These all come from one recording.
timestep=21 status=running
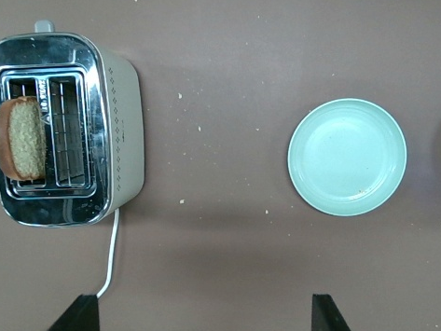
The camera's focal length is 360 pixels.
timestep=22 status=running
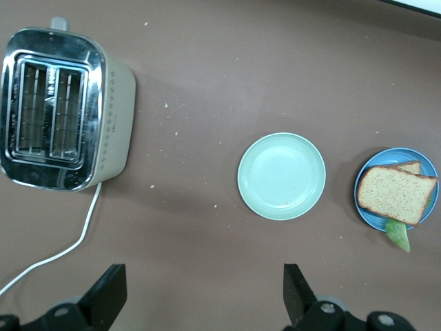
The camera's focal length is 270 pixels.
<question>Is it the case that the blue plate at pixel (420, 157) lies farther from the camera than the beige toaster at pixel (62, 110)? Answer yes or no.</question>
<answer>yes</answer>
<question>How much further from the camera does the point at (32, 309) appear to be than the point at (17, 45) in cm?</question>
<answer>24.8cm</answer>
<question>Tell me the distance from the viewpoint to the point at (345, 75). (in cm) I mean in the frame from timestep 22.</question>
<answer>59.9cm</answer>
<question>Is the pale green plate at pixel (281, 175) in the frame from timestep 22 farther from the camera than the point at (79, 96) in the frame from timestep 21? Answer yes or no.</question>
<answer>yes</answer>
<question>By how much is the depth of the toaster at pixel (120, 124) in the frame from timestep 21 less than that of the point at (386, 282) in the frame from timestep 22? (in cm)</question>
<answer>15.6cm</answer>
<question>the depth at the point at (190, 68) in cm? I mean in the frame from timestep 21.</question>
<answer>62.1cm</answer>
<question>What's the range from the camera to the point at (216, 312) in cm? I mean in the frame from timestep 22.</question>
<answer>65.9cm</answer>
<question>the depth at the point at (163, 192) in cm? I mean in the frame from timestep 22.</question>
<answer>61.7cm</answer>
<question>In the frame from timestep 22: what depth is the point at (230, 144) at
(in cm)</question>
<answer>60.9cm</answer>
